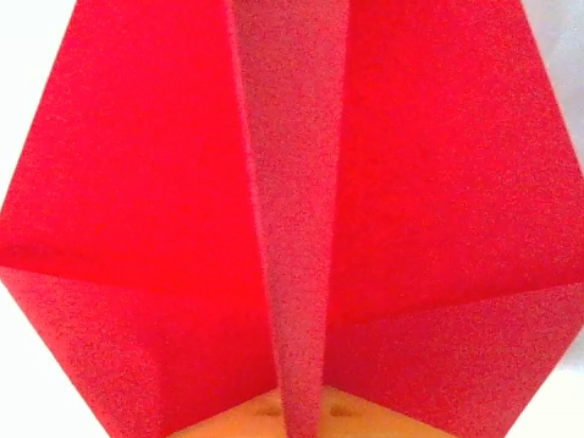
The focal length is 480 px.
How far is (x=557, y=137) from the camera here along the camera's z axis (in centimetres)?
8.9

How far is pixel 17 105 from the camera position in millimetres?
167

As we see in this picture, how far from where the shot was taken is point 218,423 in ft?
0.244

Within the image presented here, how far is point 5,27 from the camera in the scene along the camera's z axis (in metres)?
0.164

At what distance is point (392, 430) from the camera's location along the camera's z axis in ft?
0.234

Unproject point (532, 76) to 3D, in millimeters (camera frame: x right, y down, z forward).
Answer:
(46, -27, 91)

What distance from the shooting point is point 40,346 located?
17.9cm

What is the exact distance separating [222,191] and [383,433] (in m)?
0.046

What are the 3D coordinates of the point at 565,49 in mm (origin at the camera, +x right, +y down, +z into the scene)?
(58, -36, 102)

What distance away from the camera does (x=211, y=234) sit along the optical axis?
80 mm

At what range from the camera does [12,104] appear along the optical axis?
168mm

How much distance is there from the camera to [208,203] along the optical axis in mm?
81

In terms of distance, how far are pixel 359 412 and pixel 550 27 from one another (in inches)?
3.49

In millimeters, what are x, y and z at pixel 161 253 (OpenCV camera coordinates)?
(-21, 6, 79)
